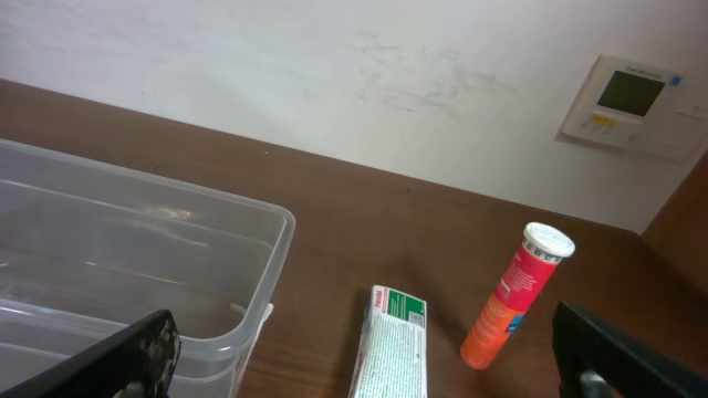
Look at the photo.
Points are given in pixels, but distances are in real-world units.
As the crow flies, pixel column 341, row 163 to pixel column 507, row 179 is 29.2 cm.
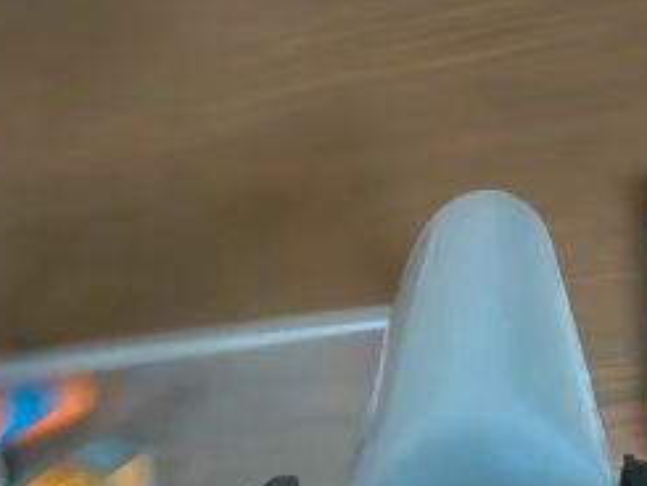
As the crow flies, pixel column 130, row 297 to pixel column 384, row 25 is 18.4 cm.
